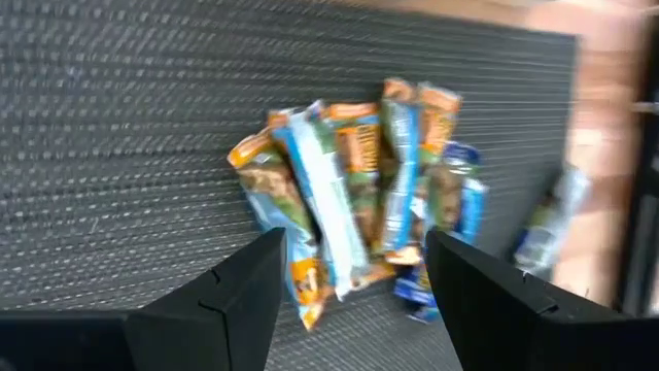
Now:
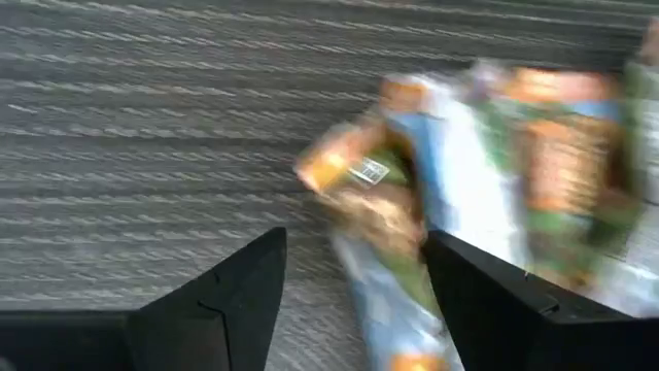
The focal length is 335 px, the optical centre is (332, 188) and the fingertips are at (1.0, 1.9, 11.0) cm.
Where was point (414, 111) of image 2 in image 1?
[283, 128]
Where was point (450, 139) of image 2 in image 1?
[302, 140]
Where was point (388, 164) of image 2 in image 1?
[273, 154]
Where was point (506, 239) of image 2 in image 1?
[340, 190]
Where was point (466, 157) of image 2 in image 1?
[313, 149]
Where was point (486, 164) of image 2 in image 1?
[322, 151]
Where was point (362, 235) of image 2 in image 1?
[262, 190]
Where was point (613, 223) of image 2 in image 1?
[388, 174]
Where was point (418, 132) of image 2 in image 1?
[286, 138]
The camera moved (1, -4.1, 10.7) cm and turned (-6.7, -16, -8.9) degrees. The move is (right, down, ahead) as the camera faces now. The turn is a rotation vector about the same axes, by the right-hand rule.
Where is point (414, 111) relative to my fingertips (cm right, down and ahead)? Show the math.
In image 1: (283, 128)
Lens distortion: small
Without the rotation = (283, 128) rotated by (6.7, 16, 8.9) degrees = (390, 86)
Disparity in y = 86 - 111 = -25 px
Pixels from centre = 86 - 188 = -102 px
Depth = (focal length × move down - pixels from centre × move ahead) / disparity = (335 × (-4.1) - (-102) × 10.7) / (-25) = (-1373.5 - (-1091.4)) / (-25) = -282.1 / (-25) = 11.3 cm
Right of the camera = (x - centre x) × depth / focal length = (414 - 332) × 11.3 / 335 = 2.8 cm
Down from the camera = (y - centre y) × depth / focal length = (111 - 188) × 11.3 / 335 = -2.6 cm
Offset = (right, down, depth) - fingertips = (2.8, -2.6, 11.3) - (1.0, 1.9, 11.0) = (1.8, -4.5, 0.3) cm
Would closing now pinch that exact spot? no
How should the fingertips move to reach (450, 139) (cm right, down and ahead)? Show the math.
In image 1: (302, 140)
Lens distortion: small
Without the rotation = (302, 140) rotated by (6.7, 16, 8.9) degrees = (408, 101)
Disparity in x = 408 - 450 = -42 px
Pixels from centre = 408 - 332 = 76 px
Depth = (focal length × move right - pixels from centre × move ahead) / disparity = (335 × 1 - 76 × 10.7) / (-42) = (335 - 813.2) / (-42) = -478.2 / (-42) = 11.4 cm
Right of the camera = (x - centre x) × depth / focal length = (450 - 332) × 11.4 / 335 = 4.0 cm
Down from the camera = (y - centre y) × depth / focal length = (139 - 188) × 11.4 / 335 = -1.7 cm
Offset = (right, down, depth) - fingertips = (4.0, -1.7, 11.4) - (1.0, 1.9, 11.0) = (3.0, -3.6, 0.4) cm
Would closing now pinch that exact spot? no
